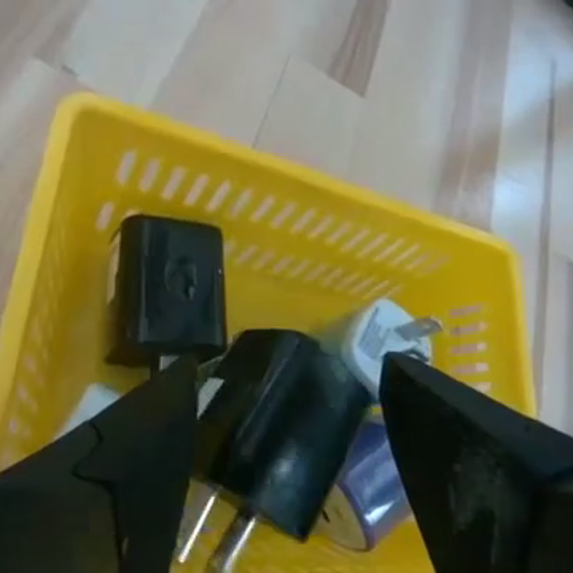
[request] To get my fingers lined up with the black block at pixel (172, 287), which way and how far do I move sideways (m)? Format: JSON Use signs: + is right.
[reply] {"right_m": -0.032}
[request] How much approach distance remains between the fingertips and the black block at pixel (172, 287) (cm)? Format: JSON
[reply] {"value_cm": 4.4}
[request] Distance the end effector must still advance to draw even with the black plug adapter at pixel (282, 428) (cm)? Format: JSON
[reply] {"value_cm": 1.3}
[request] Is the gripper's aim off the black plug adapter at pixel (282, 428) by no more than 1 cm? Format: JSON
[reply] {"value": false}
